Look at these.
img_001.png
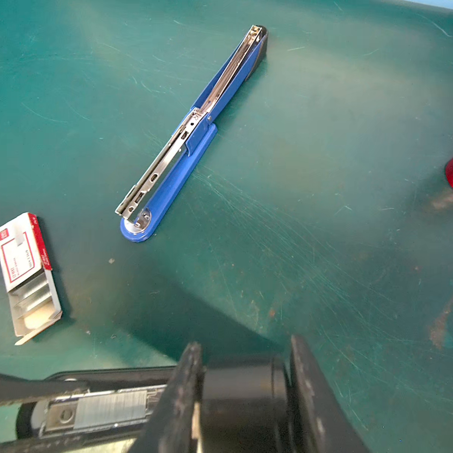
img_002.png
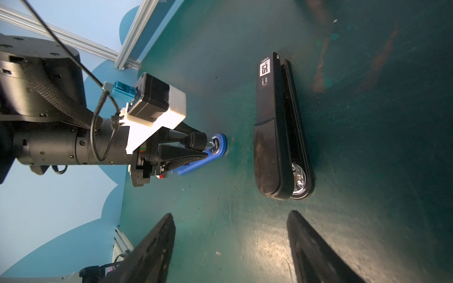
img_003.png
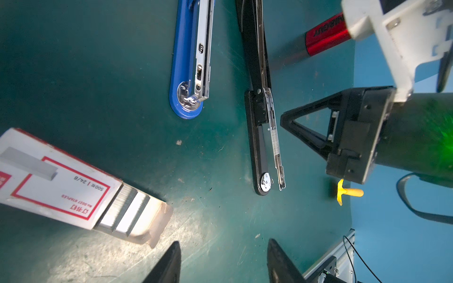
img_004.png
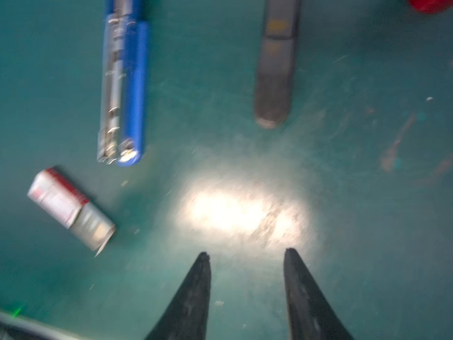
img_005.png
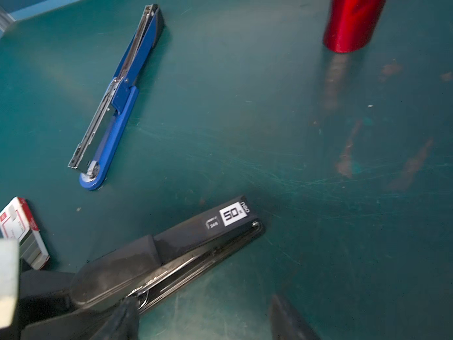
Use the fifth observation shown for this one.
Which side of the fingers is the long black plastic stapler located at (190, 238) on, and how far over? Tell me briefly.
Around 5 millimetres left.

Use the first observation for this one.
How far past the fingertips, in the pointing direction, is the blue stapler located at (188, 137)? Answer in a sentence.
I'd say 209 millimetres.

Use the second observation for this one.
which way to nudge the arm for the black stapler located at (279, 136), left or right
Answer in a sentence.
That's right.

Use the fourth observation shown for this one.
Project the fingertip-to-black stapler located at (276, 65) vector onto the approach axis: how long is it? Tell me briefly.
Roughly 158 millimetres ahead of the tips.

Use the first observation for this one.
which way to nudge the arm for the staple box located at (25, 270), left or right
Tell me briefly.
My answer: left.

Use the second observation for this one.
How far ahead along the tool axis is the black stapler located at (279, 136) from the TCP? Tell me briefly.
About 63 millimetres.

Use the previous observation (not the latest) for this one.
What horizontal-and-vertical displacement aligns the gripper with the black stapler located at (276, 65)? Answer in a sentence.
It needs 36 millimetres right and 55 millimetres up.

